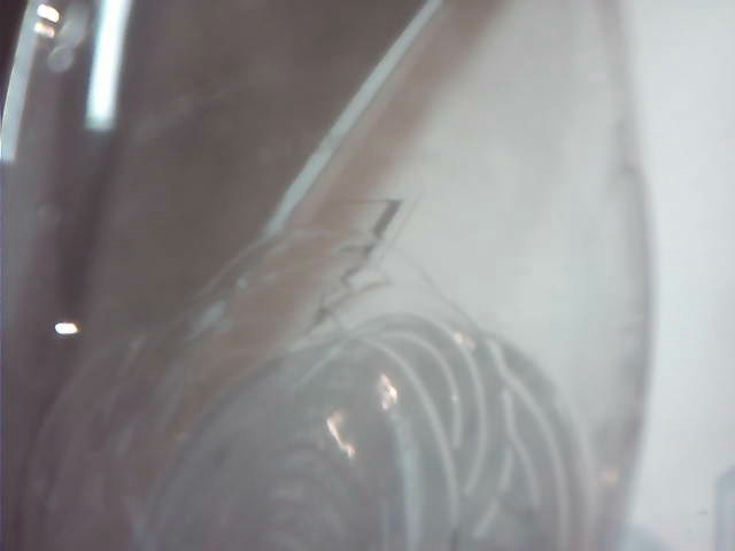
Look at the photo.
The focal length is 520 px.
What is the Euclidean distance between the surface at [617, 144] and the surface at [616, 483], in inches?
6.8
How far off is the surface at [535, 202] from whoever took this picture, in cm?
28.2
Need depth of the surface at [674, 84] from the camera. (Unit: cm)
27.0
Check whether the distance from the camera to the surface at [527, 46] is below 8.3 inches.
no
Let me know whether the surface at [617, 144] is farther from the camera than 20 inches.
no
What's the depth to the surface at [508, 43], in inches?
16.0
